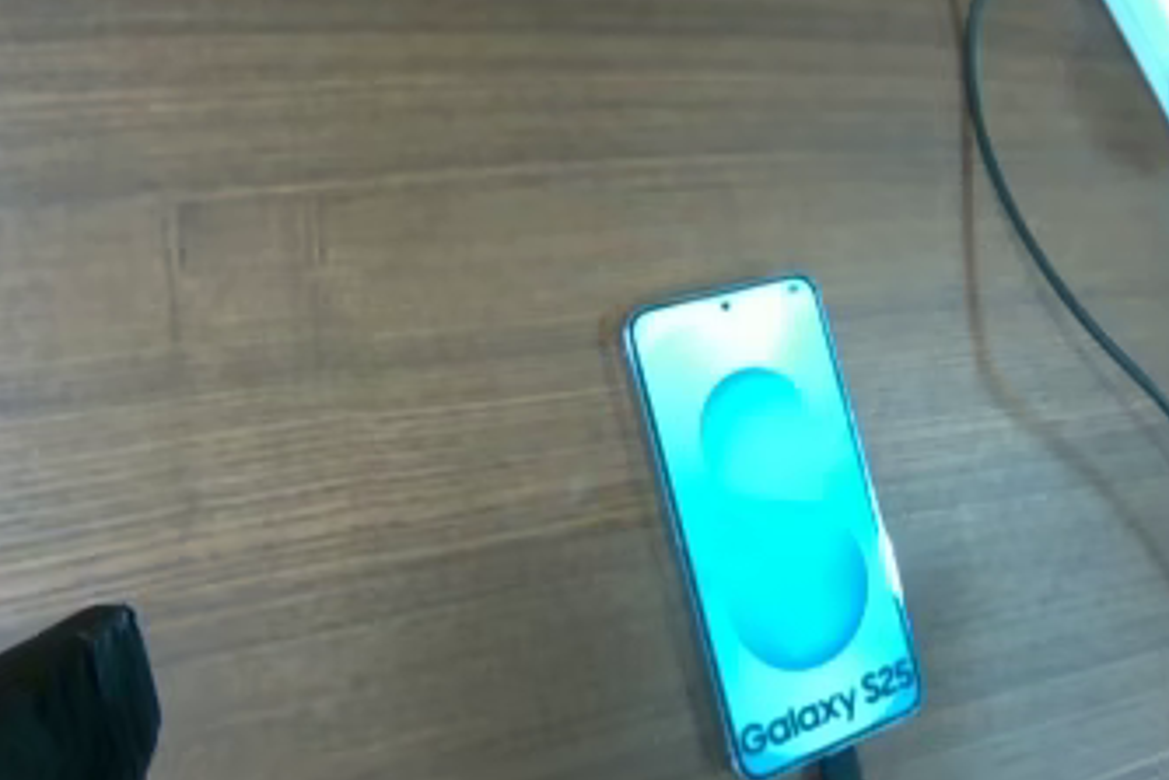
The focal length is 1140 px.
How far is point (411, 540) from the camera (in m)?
0.314
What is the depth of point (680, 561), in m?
0.347
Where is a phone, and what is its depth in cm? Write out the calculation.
Location: (729, 351)
Edge pixels: (717, 291), (836, 748)
Apparent size = √((836 − 717)² + (748 − 291)²) = 472 px
Actual size ≈ 14.6 cm
Distance from the camera = focal length × actual size / apparent size = 1140 × 14.6 / 472 = 35.3 cm
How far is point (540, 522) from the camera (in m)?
0.331
